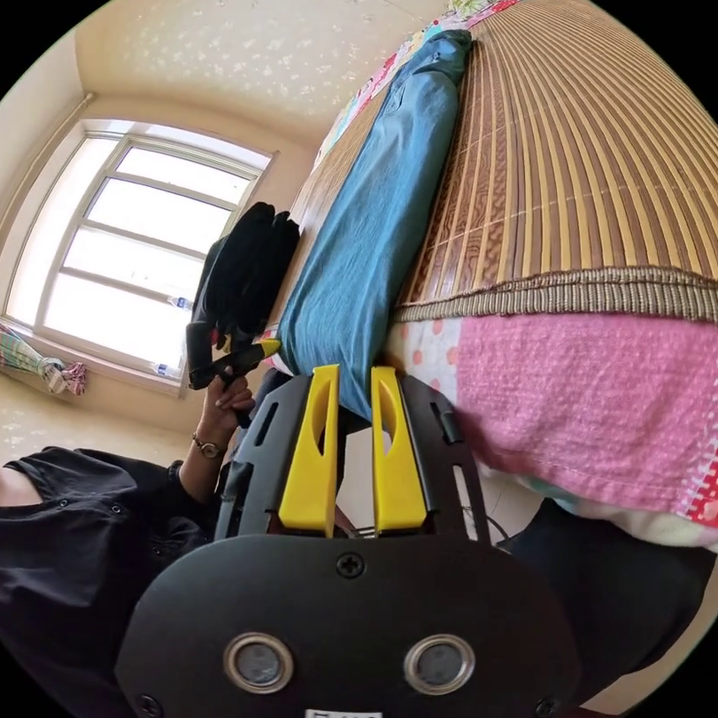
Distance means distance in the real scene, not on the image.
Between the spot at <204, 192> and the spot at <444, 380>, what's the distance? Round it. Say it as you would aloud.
Two hundred sixty-two centimetres.
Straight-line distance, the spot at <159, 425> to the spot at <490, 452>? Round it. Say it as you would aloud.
Two hundred thirty centimetres.
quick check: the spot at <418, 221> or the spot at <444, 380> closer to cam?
The spot at <444, 380>.
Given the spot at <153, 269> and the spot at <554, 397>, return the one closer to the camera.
The spot at <554, 397>.
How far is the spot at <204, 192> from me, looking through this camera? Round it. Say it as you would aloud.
One hundred sixty-nine centimetres.
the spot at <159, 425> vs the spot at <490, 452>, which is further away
The spot at <159, 425>.
